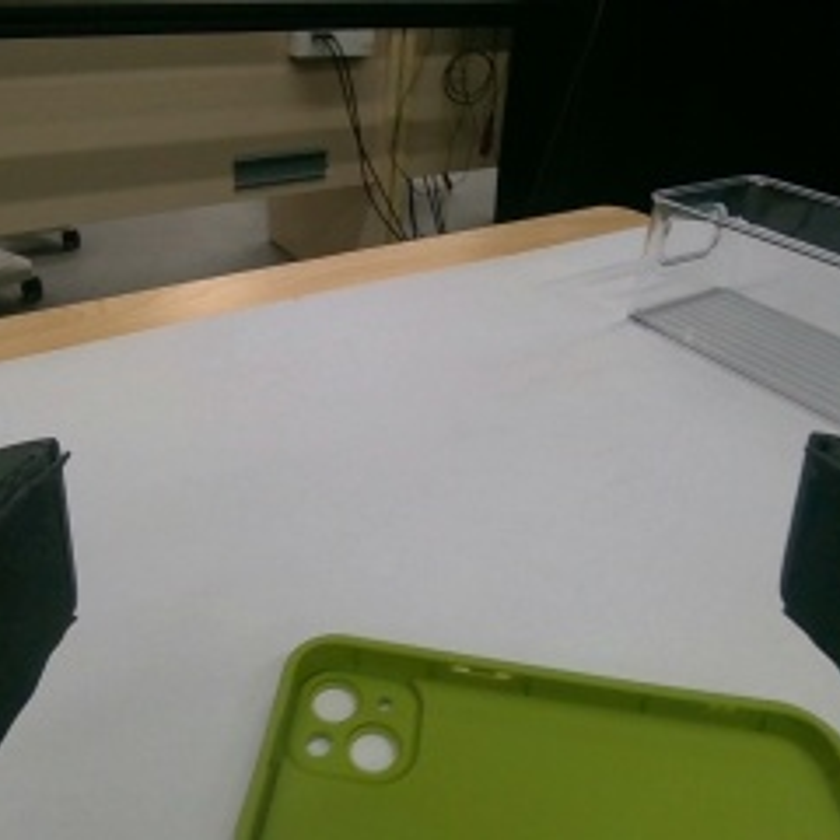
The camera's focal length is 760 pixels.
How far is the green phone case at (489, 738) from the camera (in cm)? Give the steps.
Physical size ~ 15.3 cm
Edges: (267, 738), (838, 738)
Apparent size = 838 - 267 = 571 px
Depth = focal length * physical size / apparent size = 760 * 15.3 / 571 = 20.4 cm
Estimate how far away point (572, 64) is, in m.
1.38
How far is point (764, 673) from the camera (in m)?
0.23
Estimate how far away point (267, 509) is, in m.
0.29
